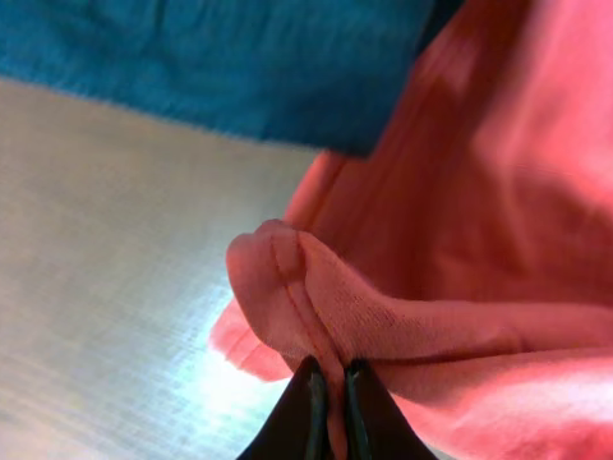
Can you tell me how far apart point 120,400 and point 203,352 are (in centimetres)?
5.2

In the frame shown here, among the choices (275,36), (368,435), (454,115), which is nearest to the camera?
(368,435)

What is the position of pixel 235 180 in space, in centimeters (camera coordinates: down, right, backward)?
(-2.4, -3.4, -20.5)

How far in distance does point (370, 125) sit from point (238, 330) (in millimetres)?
128

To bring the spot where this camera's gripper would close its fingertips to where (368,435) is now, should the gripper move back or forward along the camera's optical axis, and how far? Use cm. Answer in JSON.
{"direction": "back", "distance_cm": 3.6}

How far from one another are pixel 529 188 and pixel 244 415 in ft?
0.579

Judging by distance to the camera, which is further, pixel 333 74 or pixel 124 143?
pixel 124 143

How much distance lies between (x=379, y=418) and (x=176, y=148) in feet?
0.573

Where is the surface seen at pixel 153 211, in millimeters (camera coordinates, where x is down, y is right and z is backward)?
(-9, -75, -210)

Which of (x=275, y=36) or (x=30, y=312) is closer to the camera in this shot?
(x=275, y=36)

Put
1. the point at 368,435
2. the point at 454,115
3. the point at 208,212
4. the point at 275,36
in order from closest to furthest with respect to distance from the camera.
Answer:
the point at 368,435
the point at 275,36
the point at 454,115
the point at 208,212

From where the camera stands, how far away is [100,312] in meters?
0.217

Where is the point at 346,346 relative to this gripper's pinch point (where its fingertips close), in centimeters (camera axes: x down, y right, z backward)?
(-0.2, 0.5, -1.9)

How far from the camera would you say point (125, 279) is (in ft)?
0.704

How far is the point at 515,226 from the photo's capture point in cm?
17.4

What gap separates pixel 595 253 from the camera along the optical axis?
0.175 m

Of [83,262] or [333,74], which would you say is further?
[83,262]

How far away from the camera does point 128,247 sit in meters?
0.213

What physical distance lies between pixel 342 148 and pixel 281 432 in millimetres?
90

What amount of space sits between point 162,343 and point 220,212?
0.073 m

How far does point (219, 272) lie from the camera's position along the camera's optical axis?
210 mm

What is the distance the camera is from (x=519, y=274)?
0.177 metres

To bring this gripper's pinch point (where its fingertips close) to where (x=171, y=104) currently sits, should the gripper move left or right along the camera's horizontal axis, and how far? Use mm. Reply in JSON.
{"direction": "left", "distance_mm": 46}

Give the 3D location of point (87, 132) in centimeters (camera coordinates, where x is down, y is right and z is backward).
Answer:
(-4.8, -10.6, -20.9)

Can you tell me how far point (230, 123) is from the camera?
0.126m

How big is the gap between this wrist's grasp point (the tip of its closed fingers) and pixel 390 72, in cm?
8.7

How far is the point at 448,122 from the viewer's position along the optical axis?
0.572 ft
